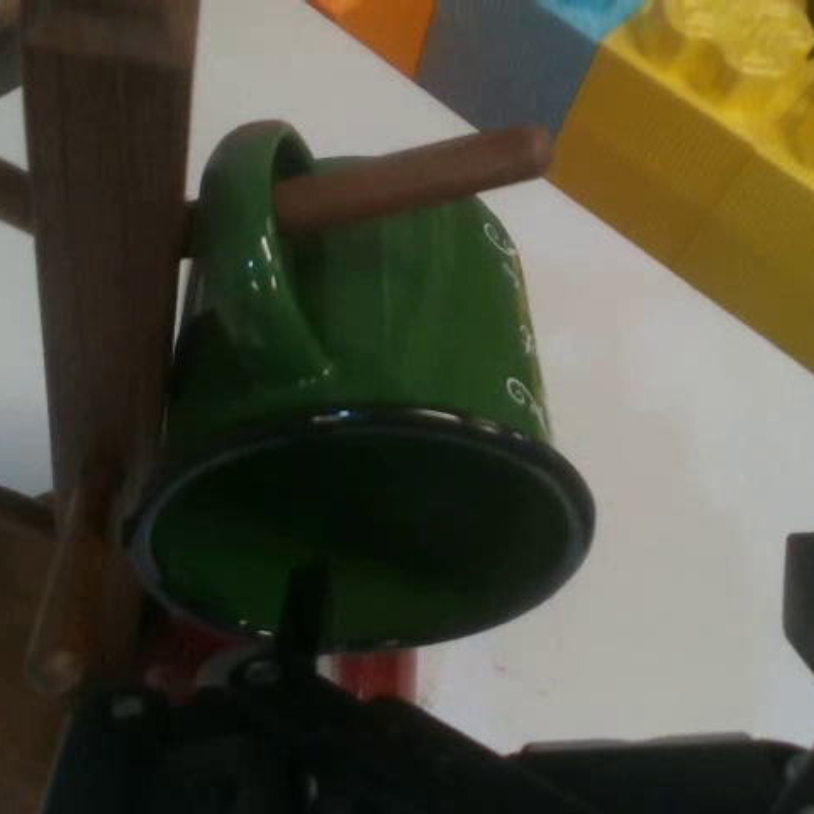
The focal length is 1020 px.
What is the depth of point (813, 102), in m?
0.824
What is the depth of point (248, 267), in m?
0.166
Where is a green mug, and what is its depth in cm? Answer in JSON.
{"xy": [360, 431], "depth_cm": 17.4}
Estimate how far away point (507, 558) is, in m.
0.223
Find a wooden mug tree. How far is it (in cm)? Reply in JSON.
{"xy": [119, 126], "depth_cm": 15.4}
